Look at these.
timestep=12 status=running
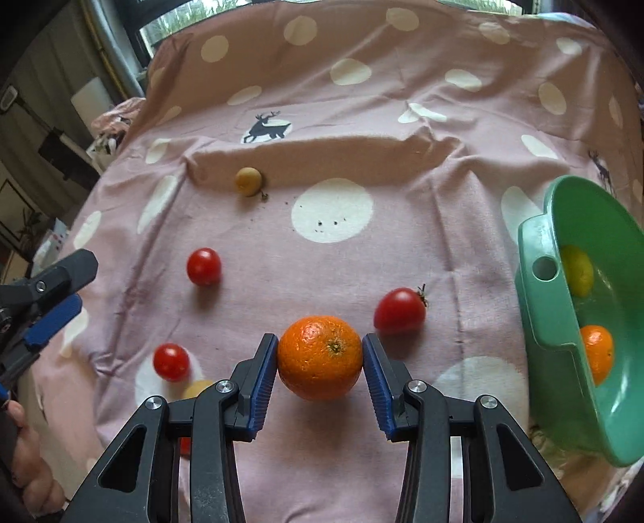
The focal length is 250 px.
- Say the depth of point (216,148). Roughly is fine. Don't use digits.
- Nine inches
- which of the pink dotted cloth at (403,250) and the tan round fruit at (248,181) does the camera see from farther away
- The tan round fruit
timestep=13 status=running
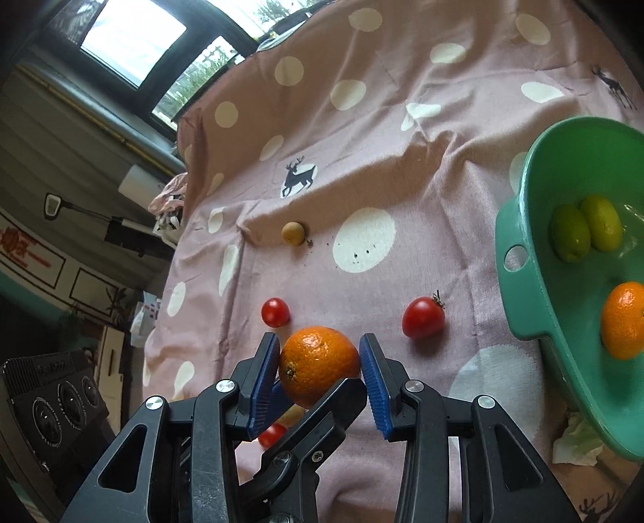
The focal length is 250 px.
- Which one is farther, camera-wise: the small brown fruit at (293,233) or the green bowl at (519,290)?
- The small brown fruit
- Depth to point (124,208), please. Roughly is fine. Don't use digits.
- Forty-two inches
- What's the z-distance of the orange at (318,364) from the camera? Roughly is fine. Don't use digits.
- Four inches
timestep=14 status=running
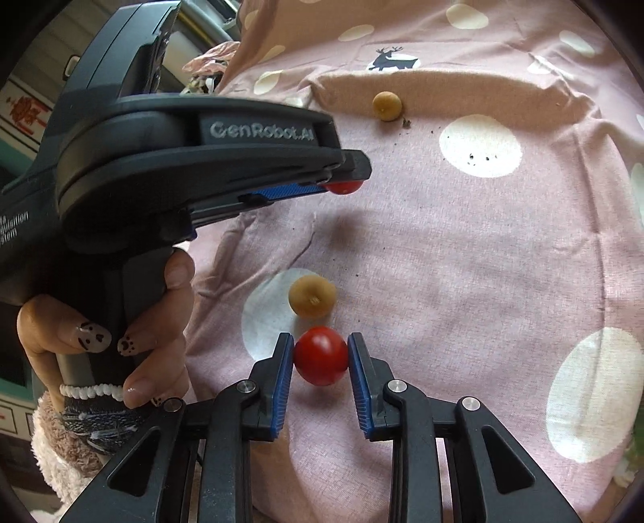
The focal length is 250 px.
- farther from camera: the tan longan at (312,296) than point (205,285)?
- No
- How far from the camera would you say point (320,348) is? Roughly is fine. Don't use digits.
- Four inches
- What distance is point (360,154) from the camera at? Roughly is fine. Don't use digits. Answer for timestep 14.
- Five inches
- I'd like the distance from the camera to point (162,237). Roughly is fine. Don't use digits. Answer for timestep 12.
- Eight inches
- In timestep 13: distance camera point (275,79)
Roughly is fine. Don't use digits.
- Fifteen inches
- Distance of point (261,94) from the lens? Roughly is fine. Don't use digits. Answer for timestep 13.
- Sixteen inches
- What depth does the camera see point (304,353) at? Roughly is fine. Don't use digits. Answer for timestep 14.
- Four inches
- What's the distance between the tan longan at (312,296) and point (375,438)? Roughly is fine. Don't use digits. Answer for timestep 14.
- Three inches
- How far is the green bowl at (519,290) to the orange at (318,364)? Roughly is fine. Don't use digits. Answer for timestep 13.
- Four inches
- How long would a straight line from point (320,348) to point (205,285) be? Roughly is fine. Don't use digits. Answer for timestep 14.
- Four inches
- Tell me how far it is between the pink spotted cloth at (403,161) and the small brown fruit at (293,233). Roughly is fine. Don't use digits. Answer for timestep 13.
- Five inches
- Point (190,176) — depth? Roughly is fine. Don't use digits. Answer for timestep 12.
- Nine inches
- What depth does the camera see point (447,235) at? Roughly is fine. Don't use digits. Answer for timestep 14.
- Five inches
